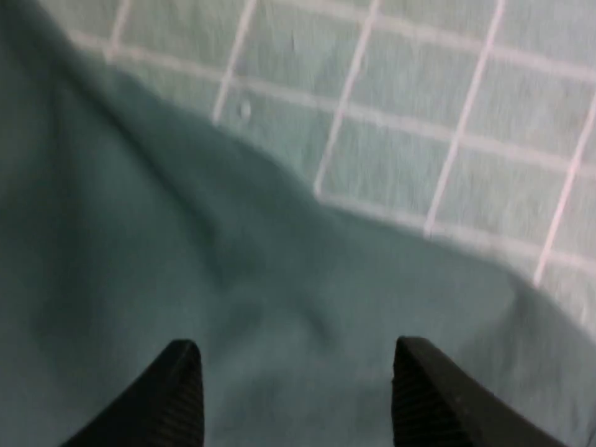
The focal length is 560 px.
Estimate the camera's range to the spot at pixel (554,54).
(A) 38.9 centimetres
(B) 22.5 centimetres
B
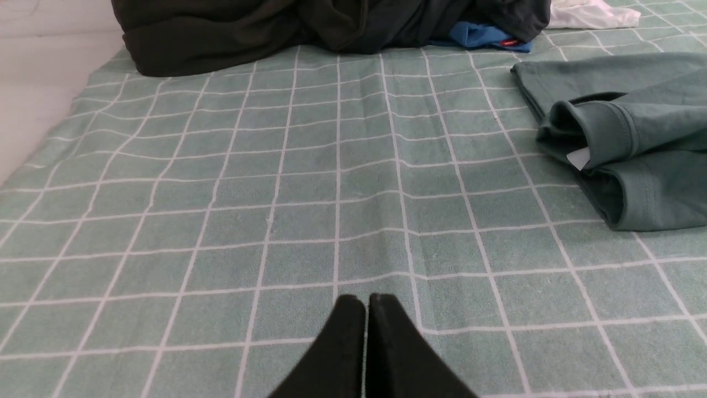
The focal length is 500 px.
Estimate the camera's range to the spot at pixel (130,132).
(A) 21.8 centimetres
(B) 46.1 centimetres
B
